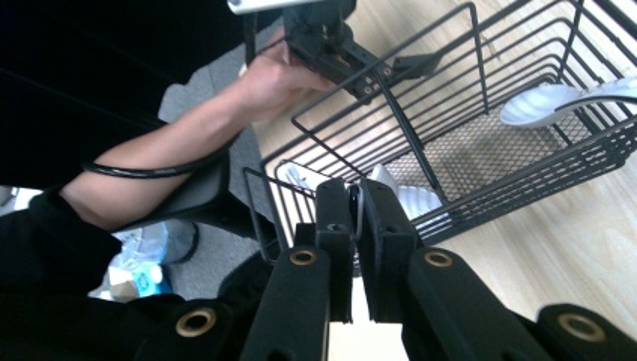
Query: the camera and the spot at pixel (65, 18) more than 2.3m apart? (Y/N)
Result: N
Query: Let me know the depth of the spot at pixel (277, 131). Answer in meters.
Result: roughly 0.396m
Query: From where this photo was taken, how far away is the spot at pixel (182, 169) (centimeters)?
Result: roughly 36.5cm
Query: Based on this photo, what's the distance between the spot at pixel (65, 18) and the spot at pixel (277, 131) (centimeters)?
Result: roughly 105.3cm
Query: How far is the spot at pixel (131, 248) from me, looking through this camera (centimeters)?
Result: roughly 111.2cm
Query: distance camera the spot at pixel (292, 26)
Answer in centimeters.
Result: roughly 25.6cm
